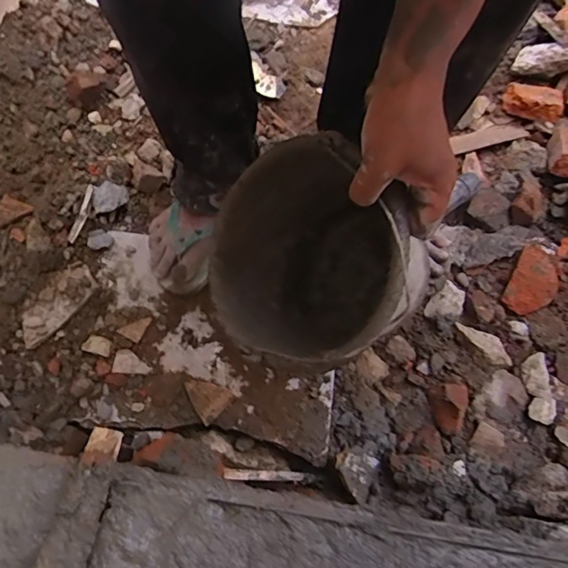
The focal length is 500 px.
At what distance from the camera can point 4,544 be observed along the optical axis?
1.471ft

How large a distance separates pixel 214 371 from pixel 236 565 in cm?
30.6

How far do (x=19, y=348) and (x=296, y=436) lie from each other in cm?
41.3

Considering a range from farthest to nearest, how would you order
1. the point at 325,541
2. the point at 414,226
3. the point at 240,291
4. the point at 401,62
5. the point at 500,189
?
1. the point at 500,189
2. the point at 240,291
3. the point at 325,541
4. the point at 414,226
5. the point at 401,62

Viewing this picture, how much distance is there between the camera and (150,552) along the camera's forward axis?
0.447m

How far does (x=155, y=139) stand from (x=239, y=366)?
46.4 centimetres

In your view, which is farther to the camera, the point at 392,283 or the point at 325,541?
the point at 325,541

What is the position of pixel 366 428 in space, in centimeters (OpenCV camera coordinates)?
(11.5, 20.2, 69.2)

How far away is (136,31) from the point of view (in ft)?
1.646

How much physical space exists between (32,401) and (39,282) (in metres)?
0.178

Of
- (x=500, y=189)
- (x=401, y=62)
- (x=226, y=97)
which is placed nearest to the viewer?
(x=401, y=62)

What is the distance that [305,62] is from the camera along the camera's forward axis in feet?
3.408

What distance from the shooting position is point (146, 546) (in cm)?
44.9

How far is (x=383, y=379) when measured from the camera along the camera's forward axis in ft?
2.403

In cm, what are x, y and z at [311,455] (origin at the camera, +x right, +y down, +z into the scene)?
(3.7, 23.0, 66.2)

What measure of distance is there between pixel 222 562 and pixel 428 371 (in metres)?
0.409

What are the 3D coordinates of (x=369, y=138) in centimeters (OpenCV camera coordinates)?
(6.7, -11.3, 38.5)

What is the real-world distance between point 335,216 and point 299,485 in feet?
1.190

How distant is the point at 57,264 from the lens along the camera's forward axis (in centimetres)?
76.7

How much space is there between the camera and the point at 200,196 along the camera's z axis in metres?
0.750

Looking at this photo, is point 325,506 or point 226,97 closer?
point 325,506

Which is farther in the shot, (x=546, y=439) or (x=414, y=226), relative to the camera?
(x=546, y=439)

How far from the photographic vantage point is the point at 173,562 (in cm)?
44.6
